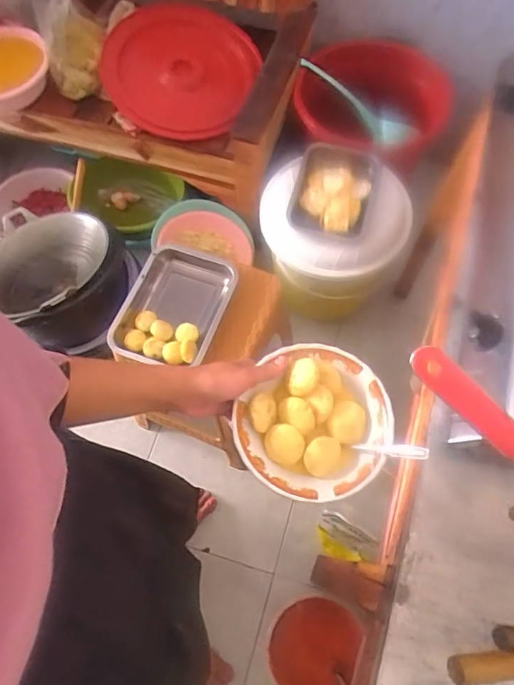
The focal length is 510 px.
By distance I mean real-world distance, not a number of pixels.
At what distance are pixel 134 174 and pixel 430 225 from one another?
0.88 m

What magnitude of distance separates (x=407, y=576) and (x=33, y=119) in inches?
53.91

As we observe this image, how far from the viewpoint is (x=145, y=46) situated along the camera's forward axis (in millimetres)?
1289

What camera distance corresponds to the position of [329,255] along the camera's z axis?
3.721 feet

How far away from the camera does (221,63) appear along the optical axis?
4.280ft

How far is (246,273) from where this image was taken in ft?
3.38

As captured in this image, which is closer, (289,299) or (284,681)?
(284,681)

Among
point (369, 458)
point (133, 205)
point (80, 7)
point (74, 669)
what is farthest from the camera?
point (133, 205)

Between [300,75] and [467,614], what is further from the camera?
[300,75]

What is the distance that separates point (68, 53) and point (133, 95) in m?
0.17

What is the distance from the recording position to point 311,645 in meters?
1.04

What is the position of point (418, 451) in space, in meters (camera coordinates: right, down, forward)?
(0.164, 0.111, 0.519)

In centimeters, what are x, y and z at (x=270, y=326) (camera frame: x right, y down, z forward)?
(3.4, -4.0, 133.0)

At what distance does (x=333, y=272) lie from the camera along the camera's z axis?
116.2 centimetres

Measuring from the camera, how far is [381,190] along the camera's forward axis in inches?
45.03

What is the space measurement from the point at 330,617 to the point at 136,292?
0.78 meters

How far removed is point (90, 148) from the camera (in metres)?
1.38

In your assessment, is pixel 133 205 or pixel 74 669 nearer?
pixel 74 669

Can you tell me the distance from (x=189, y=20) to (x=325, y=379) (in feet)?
3.66

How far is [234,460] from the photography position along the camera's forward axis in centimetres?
127.1

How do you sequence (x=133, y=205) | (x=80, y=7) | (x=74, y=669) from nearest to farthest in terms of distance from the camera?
(x=74, y=669) < (x=80, y=7) < (x=133, y=205)

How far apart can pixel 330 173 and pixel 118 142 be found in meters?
0.56

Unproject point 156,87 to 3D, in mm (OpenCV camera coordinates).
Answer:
(-259, -657, 1331)
